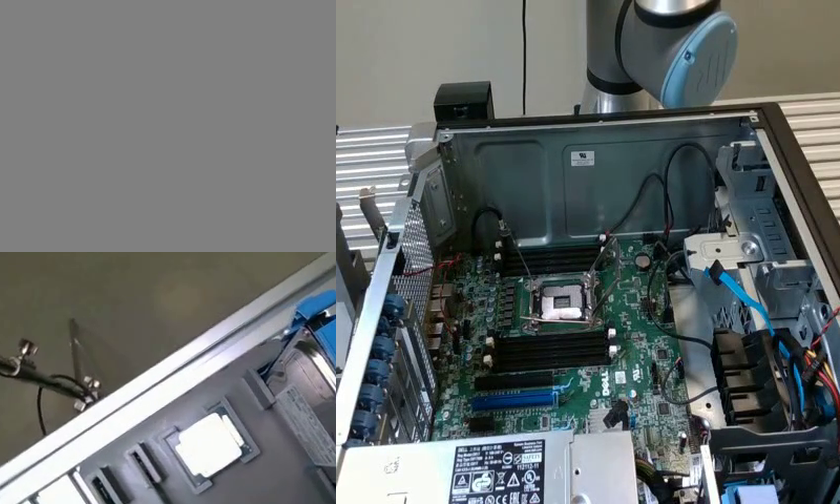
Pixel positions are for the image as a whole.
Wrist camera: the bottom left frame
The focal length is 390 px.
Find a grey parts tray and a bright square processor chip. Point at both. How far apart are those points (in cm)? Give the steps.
Grey parts tray: pixel (265, 490), depth: about 32.7 cm
Bright square processor chip: pixel (210, 443), depth: about 31.6 cm
Offset across the image: about 6.1 cm
Depth offset = 32.7 - 31.6 = 1.1 cm
Distance = sqrt(offset across the image^2 + depth offset^2) = sqrt(6.1^2 + 1.1^2) = 6.2 cm
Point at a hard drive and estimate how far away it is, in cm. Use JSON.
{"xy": [323, 426], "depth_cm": 23.2}
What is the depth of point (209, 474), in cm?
31.5
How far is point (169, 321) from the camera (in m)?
1.210
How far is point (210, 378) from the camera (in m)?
0.340
